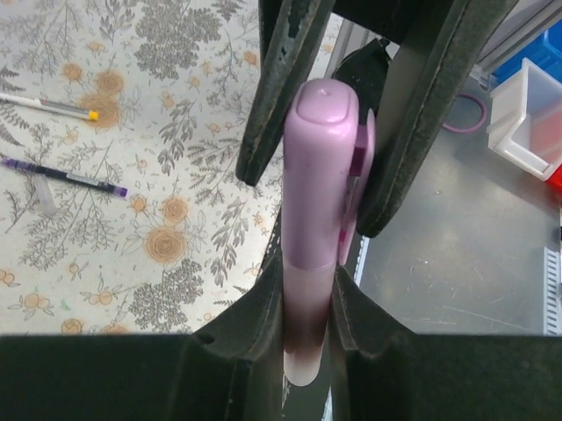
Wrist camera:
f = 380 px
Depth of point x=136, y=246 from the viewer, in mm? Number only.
414

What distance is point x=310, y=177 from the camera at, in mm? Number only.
77

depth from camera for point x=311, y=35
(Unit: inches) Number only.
2.8

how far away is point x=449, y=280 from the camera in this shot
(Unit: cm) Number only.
52.9

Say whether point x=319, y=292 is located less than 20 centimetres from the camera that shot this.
yes

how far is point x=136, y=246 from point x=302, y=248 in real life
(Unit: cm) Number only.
35.8

